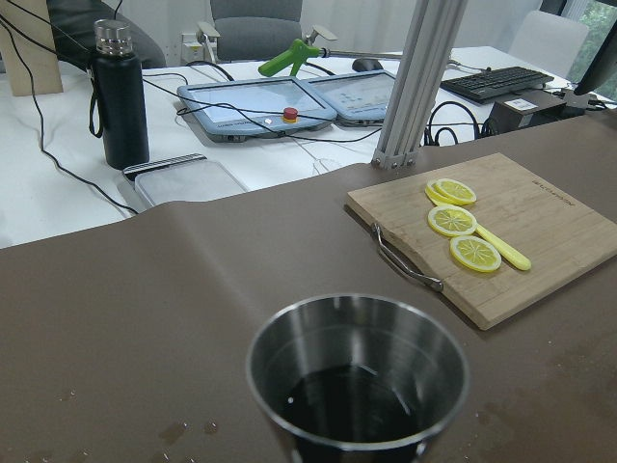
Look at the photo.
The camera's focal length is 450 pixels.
closest to cam between the point at (274, 46) and the point at (112, 24)? Answer in a sentence.
Answer:
Checking the point at (274, 46) against the point at (112, 24), the one with less depth is the point at (112, 24).
How far away from the viewer does the point at (155, 22) sit? I need it in centimeters. Answer in a sentence.
Answer:
The point at (155, 22) is at a depth of 222.4cm.
I want the one farther from the camera, the point at (313, 281) or the point at (253, 424). Answer in a sentence.
Answer:
Of the point at (313, 281) and the point at (253, 424), the one with the larger depth is the point at (313, 281).
Could you estimate how far the point at (449, 268) is from the camera? I need it in centimeters. Answer in a sentence.
Answer:
The camera is separated from the point at (449, 268) by 49.4cm.
Could you estimate how far the point at (531, 88) is from the camera? I need it in centimeters. Answer in a sentence.
Answer:
The estimated depth of the point at (531, 88) from the camera is 139.3cm.
